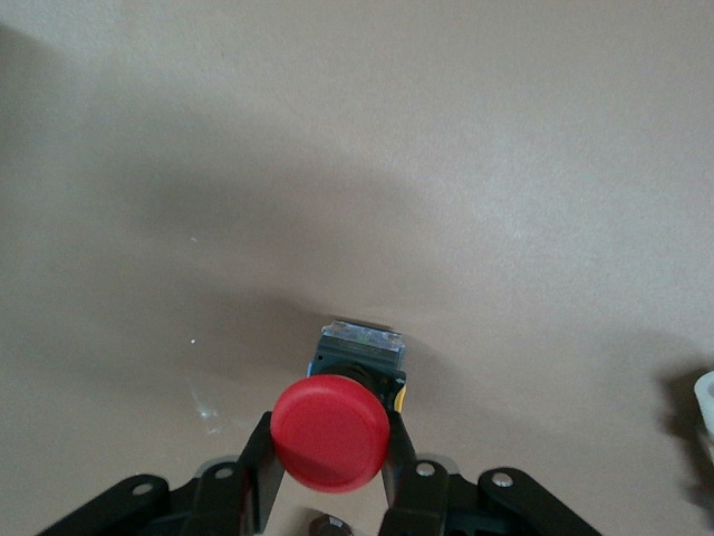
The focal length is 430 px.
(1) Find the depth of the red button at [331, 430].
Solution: About 13.4 centimeters
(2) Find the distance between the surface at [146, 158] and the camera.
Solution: About 20.2 centimeters
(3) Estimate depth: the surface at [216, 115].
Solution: About 19.7 centimeters
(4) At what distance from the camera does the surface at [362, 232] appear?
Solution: About 20.7 centimeters
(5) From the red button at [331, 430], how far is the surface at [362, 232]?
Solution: About 10.0 centimeters
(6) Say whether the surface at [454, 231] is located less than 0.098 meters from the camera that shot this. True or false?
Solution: False
